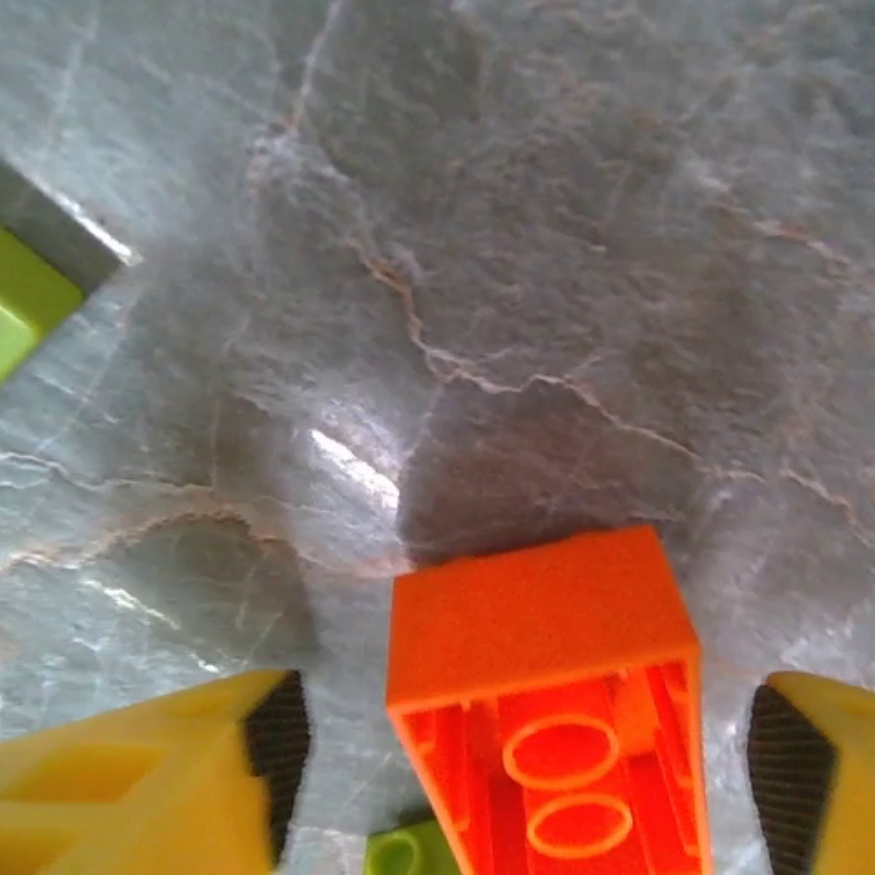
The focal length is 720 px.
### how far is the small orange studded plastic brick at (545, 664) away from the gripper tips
Approximately 0.025 m.

